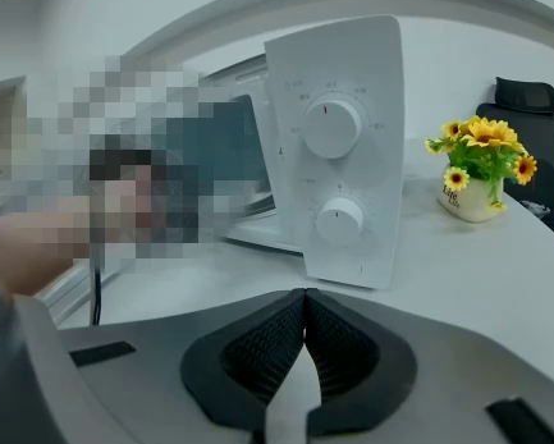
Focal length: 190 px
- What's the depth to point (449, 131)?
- About 20.5 cm.
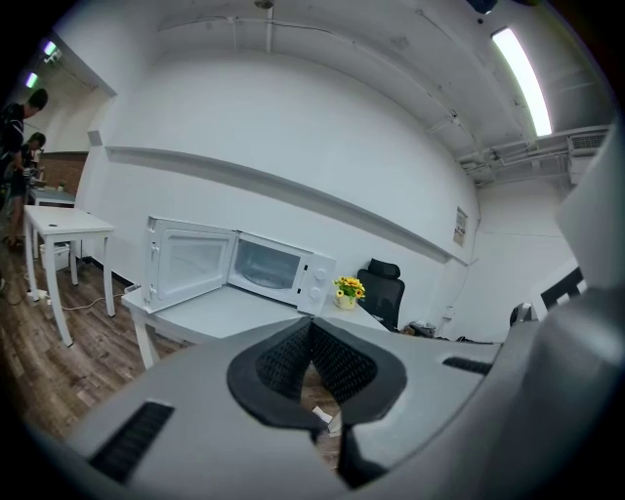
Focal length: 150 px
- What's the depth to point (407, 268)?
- About 165.6 cm.
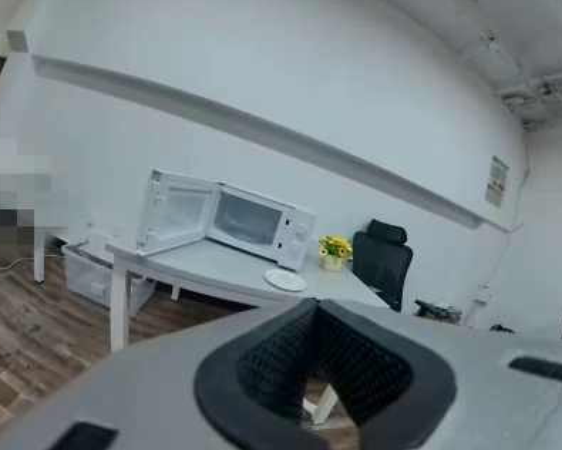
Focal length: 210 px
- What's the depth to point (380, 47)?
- About 133.0 cm.
